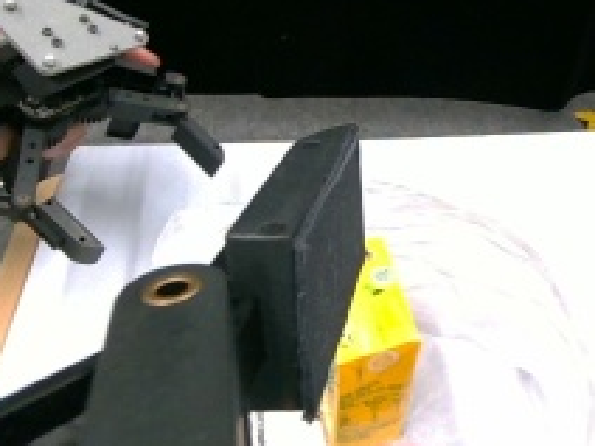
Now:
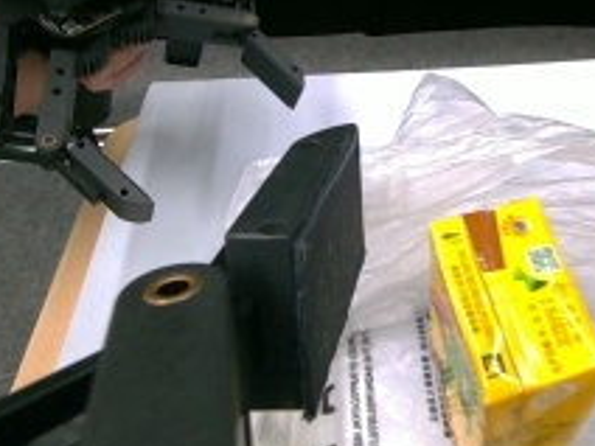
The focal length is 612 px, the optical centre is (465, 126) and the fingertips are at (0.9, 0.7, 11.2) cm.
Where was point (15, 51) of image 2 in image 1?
out of view
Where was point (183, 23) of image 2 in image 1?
[129, 108]
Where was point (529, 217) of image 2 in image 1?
[375, 248]
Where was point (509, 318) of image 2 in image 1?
[358, 311]
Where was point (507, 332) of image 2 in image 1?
[356, 320]
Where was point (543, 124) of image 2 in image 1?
[392, 186]
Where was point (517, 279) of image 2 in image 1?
[365, 287]
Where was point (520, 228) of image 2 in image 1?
[369, 255]
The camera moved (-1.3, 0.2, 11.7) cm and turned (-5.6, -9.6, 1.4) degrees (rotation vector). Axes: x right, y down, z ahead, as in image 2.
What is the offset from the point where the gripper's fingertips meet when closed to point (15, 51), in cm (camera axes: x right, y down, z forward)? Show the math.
In image 1: out of view, so can't triangulate
Estimated depth: about 25.3 cm
Right of the camera: about -18.8 cm
Down from the camera: about -3.1 cm
From the fingertips = (right, down, depth) - fingertips = (-18.8, -3.1, 25.3) - (0.9, 0.7, 11.2) = (-19.7, -3.8, 14.1) cm
Would closing now pinch that exact spot? no
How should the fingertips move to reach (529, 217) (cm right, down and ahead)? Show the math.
In image 1: (375, 248)
Lens distortion: small
With the camera's turn undone = (375, 248) rotated by (5.6, 9.6, -1.4) degrees = (481, 187)
Shift in x = 481 - 529 = -48 px
Pixels from centre = 481 - 465 = 16 px
Depth = (focal length * move right - pixels from centre * move ahead) / shift = (612 * (-1.3) - 16 * 11.7) / (-48) = (-795.6 - 187.2) / (-48) = -982.8 / (-48) = 20.5 cm
Right of the camera = (x - centre x) * depth / focal length = (529 - 465) * 20.5 / 612 = 2.1 cm
Down from the camera = (y - centre y) * depth / focal length = (217 - 126) * 20.5 / 612 = 3.0 cm
From the fingertips = (right, down, depth) - fingertips = (2.1, 3.0, 20.5) - (0.9, 0.7, 11.2) = (1.2, 2.3, 9.3) cm
Would closing now pinch that exact spot? no
